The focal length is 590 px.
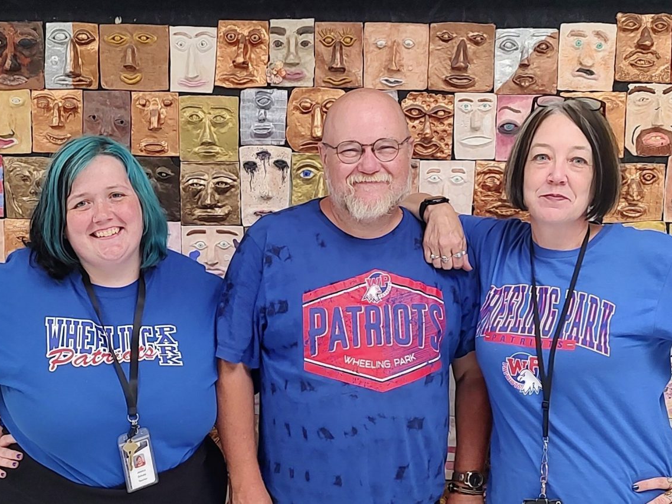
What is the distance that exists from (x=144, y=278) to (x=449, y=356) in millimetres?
749

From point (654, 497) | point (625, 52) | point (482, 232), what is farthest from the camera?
point (625, 52)

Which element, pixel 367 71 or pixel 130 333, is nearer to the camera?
pixel 130 333

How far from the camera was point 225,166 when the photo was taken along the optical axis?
6.09 ft

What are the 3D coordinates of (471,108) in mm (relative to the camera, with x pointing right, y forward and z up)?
(416, 1828, 443)

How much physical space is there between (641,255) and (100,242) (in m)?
1.14

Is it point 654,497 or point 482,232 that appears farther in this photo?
point 482,232

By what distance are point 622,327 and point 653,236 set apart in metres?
0.22

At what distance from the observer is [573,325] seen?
1.22 meters

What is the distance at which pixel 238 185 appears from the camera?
1863mm

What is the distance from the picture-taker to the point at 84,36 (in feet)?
5.95

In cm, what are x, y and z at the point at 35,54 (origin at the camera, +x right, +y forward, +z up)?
(-92, 182, 61)

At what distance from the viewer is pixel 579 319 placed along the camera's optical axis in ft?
3.99

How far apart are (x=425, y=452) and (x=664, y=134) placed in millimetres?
1245

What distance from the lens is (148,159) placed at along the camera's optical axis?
185 cm

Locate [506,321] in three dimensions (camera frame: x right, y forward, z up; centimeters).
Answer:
(37, 128, -15)

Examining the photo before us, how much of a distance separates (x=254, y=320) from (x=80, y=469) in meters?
0.49

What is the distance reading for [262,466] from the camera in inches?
56.2

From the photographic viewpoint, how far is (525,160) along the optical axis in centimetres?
127

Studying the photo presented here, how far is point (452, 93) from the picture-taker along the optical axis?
183 cm

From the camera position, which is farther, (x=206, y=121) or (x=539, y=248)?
(x=206, y=121)

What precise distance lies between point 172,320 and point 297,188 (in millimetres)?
678

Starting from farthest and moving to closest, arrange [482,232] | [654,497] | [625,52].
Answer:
1. [625,52]
2. [482,232]
3. [654,497]
